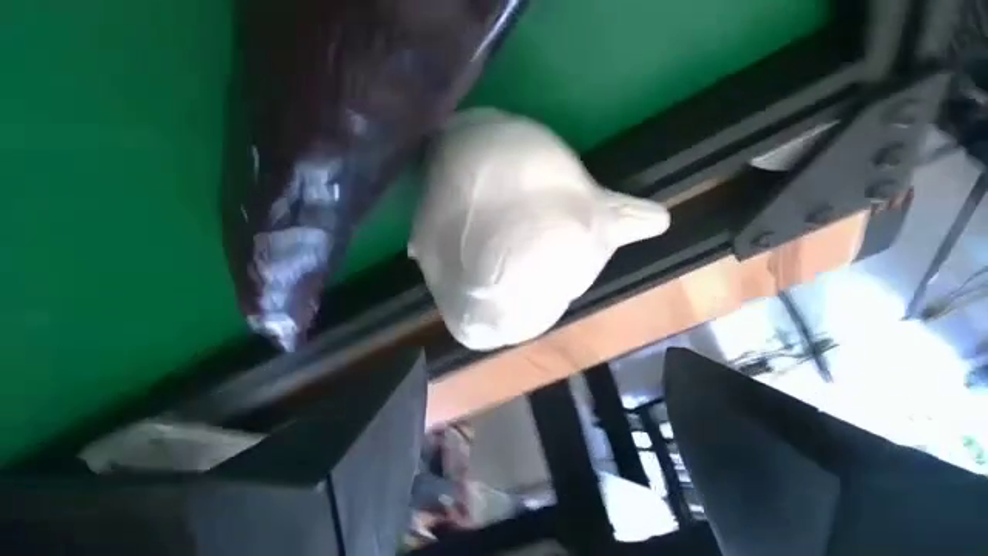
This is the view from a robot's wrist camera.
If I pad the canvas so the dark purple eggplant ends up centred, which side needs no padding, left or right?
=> right
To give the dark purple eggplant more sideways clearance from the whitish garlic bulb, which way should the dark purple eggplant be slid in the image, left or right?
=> left
